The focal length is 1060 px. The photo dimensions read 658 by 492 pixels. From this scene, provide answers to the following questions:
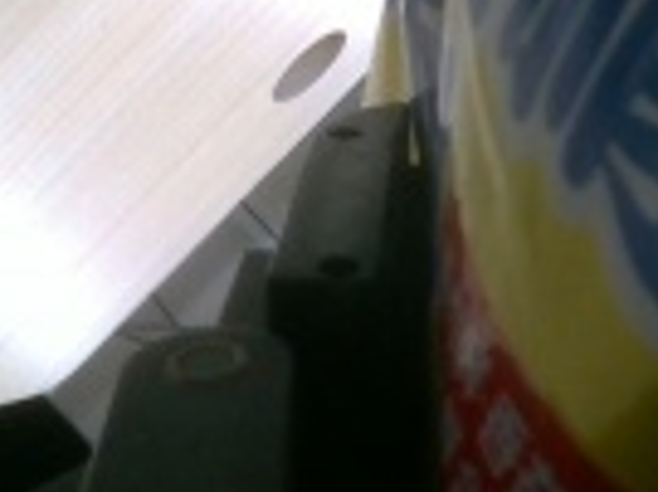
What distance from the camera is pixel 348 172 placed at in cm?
10.3

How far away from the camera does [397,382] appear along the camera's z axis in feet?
0.291

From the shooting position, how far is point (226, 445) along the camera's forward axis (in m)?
0.074

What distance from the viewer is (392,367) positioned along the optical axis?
0.089 metres

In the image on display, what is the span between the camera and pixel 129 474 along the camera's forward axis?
71 mm
